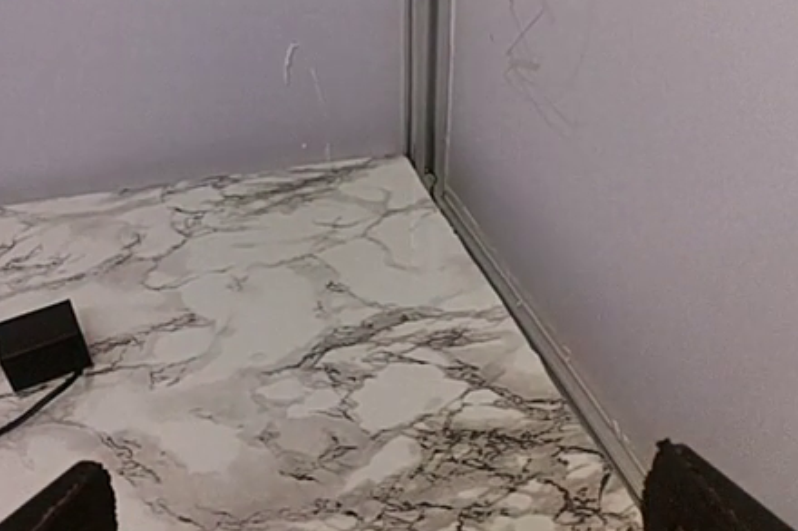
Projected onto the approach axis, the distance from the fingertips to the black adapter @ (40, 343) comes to 16.3 centimetres.
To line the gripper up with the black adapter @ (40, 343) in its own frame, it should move 17.2 centimetres left and 11.3 centimetres down.
